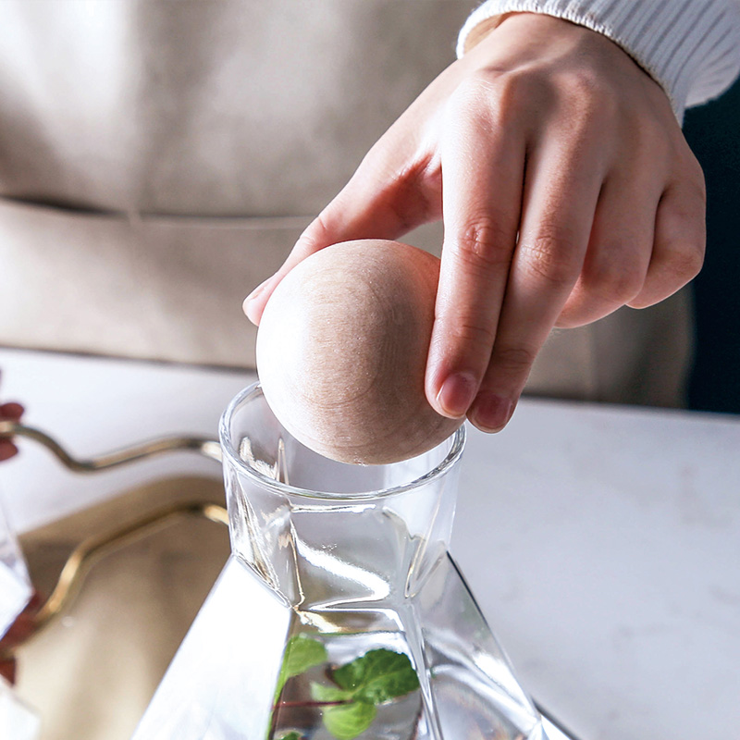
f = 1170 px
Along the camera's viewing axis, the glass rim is 0.307 metres out.
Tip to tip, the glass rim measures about 0.063 metres.
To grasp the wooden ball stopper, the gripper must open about 0.060 metres.
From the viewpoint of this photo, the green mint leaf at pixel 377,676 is 0.349 metres away.
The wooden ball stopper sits 0.309 metres from the camera.
